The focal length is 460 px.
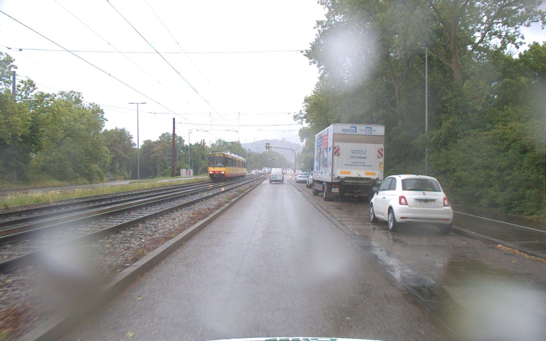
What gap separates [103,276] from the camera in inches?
236

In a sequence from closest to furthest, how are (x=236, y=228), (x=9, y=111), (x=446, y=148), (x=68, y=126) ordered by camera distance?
1. (x=236, y=228)
2. (x=446, y=148)
3. (x=9, y=111)
4. (x=68, y=126)

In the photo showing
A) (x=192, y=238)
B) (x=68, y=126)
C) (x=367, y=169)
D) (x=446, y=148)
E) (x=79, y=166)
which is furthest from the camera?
(x=79, y=166)

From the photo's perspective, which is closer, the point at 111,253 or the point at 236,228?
the point at 111,253

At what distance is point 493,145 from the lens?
18.8 meters

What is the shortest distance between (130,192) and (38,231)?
1965 cm

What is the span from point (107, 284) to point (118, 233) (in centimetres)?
531

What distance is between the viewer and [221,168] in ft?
188

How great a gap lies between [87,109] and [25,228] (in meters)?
70.6

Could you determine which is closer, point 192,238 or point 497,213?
point 192,238

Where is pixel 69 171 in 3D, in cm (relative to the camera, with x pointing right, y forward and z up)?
(-2918, 6453, -48)

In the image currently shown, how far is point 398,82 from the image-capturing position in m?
33.6

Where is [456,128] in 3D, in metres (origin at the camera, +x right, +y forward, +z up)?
(9.10, 23.32, 1.90)

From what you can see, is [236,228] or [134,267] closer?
[134,267]

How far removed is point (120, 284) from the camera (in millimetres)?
5636

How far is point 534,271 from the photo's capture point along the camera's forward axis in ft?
24.2

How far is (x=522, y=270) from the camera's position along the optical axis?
740 centimetres

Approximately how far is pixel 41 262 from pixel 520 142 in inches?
612

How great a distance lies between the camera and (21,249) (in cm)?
857

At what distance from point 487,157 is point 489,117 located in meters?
4.76

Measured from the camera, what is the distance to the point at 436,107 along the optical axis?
41.1 metres

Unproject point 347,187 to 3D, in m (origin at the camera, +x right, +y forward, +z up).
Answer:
(3.45, 22.51, -0.95)

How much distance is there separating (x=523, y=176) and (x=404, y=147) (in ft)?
61.5
